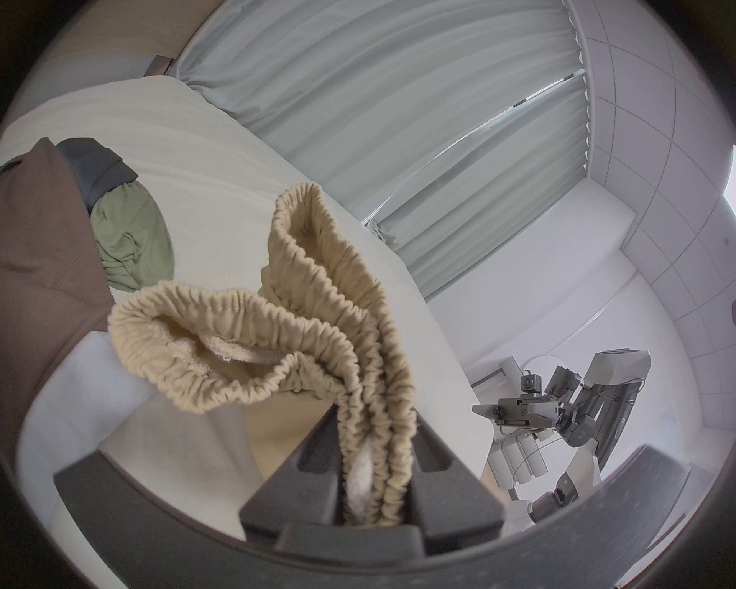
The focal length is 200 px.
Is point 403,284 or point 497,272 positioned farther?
point 497,272

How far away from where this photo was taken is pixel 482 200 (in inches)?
55.80

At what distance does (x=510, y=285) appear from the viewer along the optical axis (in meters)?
1.88

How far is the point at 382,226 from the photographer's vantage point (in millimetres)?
1435

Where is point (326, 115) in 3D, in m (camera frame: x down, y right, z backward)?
(-0.894, -0.205, -0.771)

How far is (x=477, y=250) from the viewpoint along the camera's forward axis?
186.8 centimetres

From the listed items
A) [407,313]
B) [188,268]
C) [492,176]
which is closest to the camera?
[188,268]

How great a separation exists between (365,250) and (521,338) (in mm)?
2120

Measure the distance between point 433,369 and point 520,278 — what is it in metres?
1.90

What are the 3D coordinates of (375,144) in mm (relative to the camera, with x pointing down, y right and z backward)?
(-838, 42, -946)

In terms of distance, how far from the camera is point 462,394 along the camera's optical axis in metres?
0.78

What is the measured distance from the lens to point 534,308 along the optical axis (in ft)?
5.83

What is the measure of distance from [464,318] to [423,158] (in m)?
1.68

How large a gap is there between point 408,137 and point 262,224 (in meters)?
1.04

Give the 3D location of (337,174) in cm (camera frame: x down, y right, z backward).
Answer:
(-69.8, -17.7, -104.2)

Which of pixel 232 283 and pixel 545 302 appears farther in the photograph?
pixel 545 302

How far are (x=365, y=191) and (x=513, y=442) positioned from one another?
2.72 metres

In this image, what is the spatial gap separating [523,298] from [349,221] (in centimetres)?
199.3

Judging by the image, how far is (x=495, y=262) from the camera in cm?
195.5

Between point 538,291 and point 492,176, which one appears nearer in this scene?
point 492,176

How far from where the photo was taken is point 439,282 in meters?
2.09

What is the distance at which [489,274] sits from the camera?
6.519 ft

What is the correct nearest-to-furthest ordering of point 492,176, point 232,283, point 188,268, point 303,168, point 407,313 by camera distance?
point 188,268, point 232,283, point 407,313, point 303,168, point 492,176
